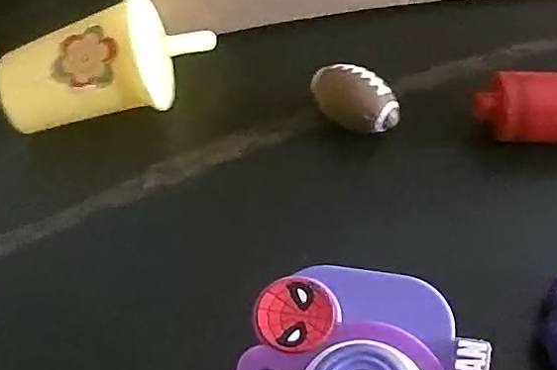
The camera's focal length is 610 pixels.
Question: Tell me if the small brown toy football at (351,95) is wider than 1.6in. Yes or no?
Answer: no

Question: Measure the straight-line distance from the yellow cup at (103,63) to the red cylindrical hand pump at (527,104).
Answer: ~5.3in

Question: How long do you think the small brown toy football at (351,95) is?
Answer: ~1.2in

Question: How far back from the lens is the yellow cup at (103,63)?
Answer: ~7.0in

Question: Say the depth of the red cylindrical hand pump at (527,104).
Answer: ~7.3in

